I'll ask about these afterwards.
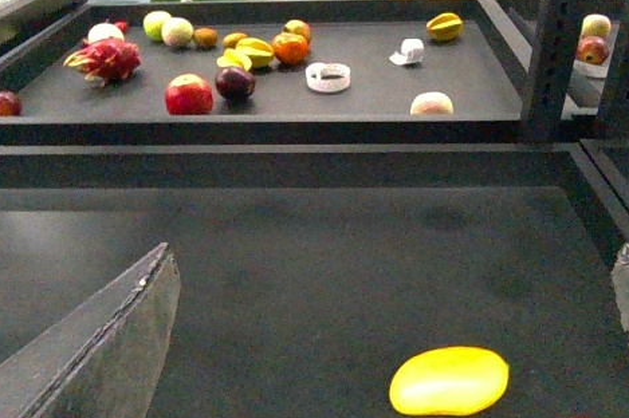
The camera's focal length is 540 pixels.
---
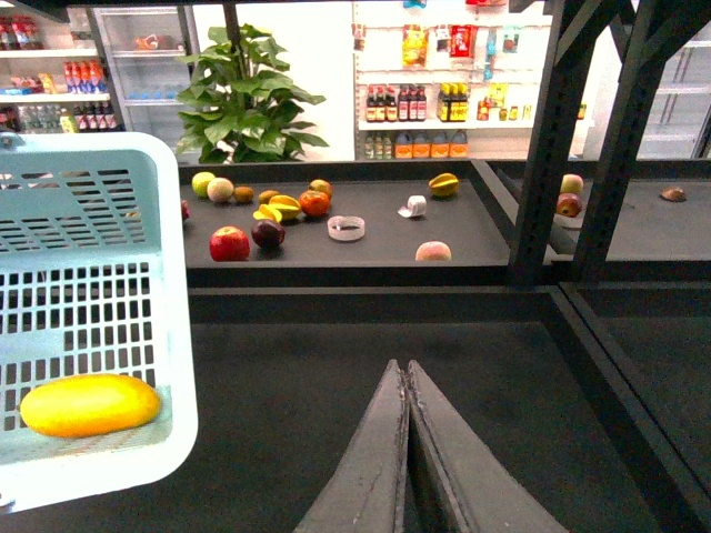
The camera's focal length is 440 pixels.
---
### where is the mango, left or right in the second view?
left

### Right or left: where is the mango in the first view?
right

